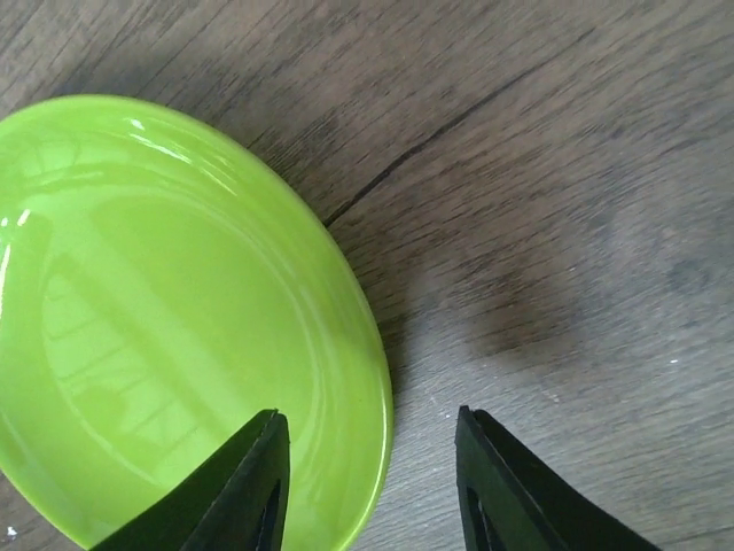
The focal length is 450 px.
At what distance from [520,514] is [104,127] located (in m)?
0.120

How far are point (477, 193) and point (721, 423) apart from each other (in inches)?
2.97

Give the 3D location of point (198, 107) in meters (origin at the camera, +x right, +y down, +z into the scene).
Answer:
(-0.044, -0.044, 0.117)

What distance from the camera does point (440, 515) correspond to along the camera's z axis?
5.04 inches

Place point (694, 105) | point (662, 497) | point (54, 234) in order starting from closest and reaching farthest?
1. point (694, 105)
2. point (662, 497)
3. point (54, 234)

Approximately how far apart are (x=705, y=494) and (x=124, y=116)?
163 millimetres

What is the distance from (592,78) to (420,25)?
3.8 centimetres

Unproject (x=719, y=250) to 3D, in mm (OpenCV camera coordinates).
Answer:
(73, -5, 92)

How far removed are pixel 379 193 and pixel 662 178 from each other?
0.060m

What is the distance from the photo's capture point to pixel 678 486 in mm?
106

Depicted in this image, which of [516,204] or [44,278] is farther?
[44,278]

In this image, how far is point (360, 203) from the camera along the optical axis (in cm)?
11.1

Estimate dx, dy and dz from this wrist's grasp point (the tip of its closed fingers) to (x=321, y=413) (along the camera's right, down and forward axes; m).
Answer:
(-0.013, 0.004, 0.028)

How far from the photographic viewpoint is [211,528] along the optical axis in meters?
0.056

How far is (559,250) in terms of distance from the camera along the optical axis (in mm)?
101

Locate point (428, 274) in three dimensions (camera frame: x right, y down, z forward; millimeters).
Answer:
(16, 0, 111)

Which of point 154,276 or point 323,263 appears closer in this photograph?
point 323,263

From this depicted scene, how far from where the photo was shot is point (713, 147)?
0.087 metres

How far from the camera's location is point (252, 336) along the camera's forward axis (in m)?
0.124

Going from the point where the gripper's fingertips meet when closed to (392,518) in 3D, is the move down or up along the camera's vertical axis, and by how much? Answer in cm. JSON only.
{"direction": "down", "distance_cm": 3.8}

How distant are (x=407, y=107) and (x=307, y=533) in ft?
0.396

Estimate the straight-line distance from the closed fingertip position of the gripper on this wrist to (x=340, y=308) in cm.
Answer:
3.1

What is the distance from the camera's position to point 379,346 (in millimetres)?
106

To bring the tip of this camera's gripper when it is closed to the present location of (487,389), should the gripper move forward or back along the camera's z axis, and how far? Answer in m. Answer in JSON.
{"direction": "forward", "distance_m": 0.019}

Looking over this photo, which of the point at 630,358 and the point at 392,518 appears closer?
the point at 630,358

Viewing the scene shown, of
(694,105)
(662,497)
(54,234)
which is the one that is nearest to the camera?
(694,105)

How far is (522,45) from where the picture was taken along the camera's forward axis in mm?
92
